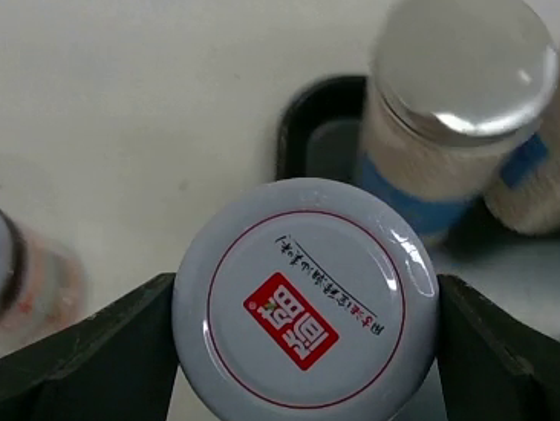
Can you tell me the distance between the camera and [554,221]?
0.966ft

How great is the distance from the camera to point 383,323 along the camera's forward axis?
0.131m

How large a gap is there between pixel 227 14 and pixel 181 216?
13.1 centimetres

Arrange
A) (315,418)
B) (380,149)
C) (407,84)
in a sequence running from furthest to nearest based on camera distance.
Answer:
(380,149)
(407,84)
(315,418)

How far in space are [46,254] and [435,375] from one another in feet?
0.650

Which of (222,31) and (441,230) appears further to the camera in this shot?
(222,31)

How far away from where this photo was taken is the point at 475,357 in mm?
102

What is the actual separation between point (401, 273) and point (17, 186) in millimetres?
273

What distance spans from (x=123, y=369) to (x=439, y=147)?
12.6 cm

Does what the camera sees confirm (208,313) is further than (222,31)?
No

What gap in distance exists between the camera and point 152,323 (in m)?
0.124

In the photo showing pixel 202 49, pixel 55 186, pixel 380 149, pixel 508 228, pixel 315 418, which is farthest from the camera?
pixel 202 49

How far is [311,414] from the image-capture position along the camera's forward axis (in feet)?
0.422

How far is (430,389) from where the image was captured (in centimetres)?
29.7

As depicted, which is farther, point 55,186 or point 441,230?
point 55,186

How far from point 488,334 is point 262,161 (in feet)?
0.821

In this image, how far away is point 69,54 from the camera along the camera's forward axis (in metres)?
0.367

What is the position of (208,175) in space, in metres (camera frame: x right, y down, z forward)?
(-0.039, -0.020, 0.339)

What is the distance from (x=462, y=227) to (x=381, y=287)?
0.205m

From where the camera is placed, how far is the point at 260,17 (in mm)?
370

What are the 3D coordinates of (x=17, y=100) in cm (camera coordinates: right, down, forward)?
(-15.2, -6.4, 35.9)

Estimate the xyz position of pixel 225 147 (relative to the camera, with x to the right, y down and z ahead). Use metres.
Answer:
(-0.030, -0.036, 0.344)

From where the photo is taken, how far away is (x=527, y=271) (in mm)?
313
